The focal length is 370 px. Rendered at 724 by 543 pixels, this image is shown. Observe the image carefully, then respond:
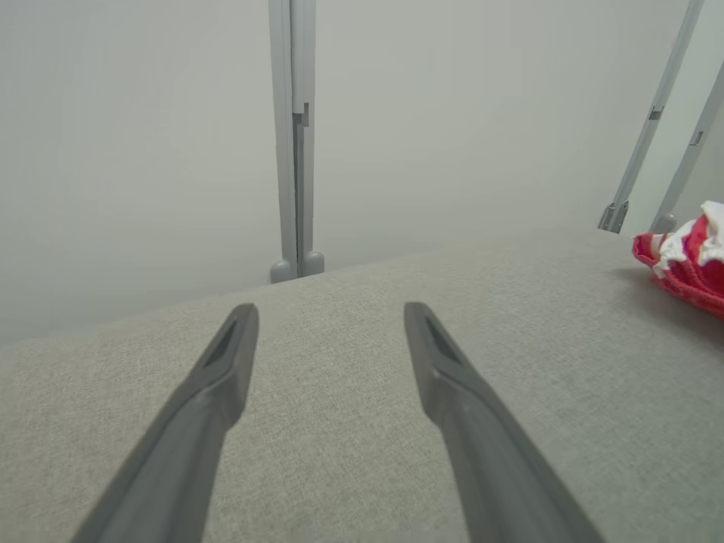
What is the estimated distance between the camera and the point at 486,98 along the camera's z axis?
29.82 inches

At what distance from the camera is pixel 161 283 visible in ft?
1.861

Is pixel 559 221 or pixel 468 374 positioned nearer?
pixel 468 374

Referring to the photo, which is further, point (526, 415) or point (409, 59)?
point (409, 59)

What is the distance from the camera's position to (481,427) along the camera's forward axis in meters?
0.069

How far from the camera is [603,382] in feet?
0.874

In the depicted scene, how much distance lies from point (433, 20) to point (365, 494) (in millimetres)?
710

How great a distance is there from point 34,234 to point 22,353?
0.934ft

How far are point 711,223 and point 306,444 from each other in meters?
0.390

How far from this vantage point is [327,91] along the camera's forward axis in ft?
1.949

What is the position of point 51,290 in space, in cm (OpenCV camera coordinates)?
(-44.3, 2.7, 48.7)

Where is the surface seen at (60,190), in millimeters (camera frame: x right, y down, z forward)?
(-393, -107, 450)

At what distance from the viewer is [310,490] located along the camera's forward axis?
0.572 feet

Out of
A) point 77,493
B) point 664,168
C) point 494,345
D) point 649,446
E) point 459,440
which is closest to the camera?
point 459,440

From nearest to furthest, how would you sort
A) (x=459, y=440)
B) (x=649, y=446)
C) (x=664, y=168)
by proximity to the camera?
(x=459, y=440) < (x=649, y=446) < (x=664, y=168)

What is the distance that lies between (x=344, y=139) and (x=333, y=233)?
0.170 m

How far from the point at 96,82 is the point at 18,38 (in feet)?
0.275

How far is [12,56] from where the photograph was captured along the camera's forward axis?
37.8 centimetres

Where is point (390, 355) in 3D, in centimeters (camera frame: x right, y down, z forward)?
(2.0, 6.2, 26.8)

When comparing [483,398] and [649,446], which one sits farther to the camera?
[649,446]

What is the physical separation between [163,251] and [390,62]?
48.2 centimetres

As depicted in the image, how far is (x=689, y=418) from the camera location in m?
0.245

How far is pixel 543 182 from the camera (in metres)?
0.963
